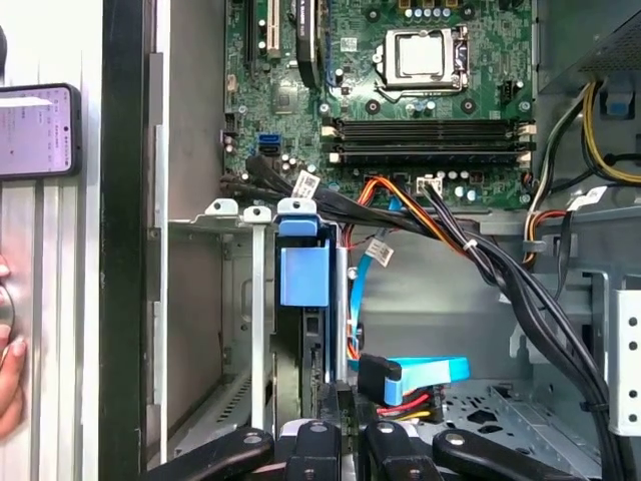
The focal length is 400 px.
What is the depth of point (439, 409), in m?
0.178
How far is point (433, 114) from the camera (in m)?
0.312
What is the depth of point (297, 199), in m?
0.177
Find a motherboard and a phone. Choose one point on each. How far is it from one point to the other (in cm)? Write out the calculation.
Motherboard: pixel (411, 92), depth ≈ 31.2 cm
Phone: pixel (41, 135), depth ≈ 33.6 cm
Gap across the image ≈ 31.2 cm
Depth gap = 33.6 - 31.2 = 2.4 cm
Straight-line distance = √(gap across the image² + depth gap²) = √(31.2² + 2.4²) = 31.3 cm
